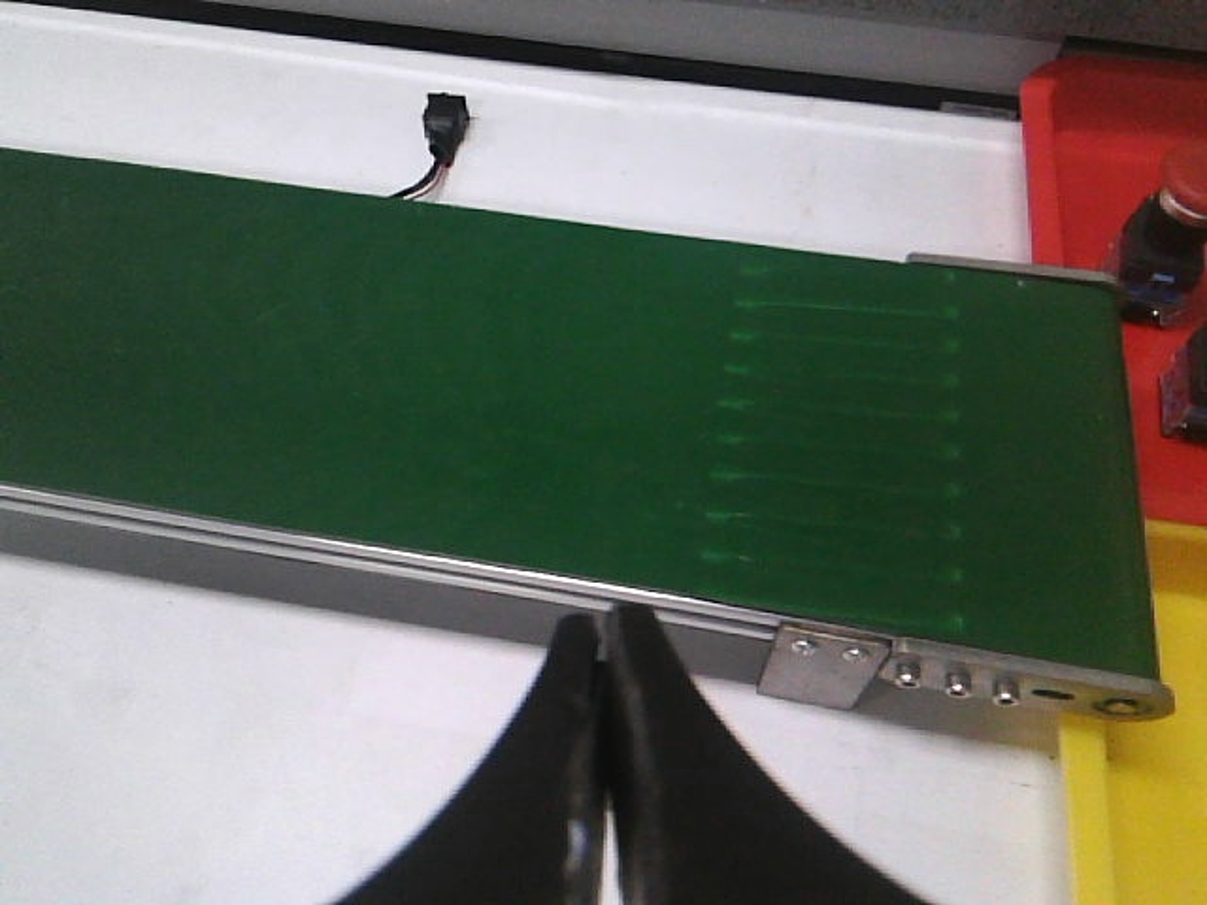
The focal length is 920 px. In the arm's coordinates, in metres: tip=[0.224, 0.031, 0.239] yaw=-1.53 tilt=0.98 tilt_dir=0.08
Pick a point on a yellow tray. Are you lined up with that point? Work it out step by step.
Yellow tray: pixel (1134, 773)
Where the gripper would land, going straight down: (658, 902)
Offset right in the image ≈ 0.164 m
Offset up in the image ≈ 0.043 m
Image right, in the arm's axes = (cos(yaw), sin(yaw)) = (cos(-1.53), sin(-1.53)) = (0.041, -0.999)
Image up, in the arm's axes = (-sin(yaw), cos(yaw)) = (0.999, 0.041)
Move = offset right · image right + offset up · image up = 0.164 · (0.041, -0.999) + 0.043 · (0.999, 0.041) = (0.050, -0.162) m
New position = tip + move = (0.224, 0.031) + (0.050, -0.162) = (0.274, -0.131) m
Length of the move = √(0.050² + (-0.162)²) = 0.170 m
Lined up (within 0.02 m)? 0.170 ≥ 0.02, so no
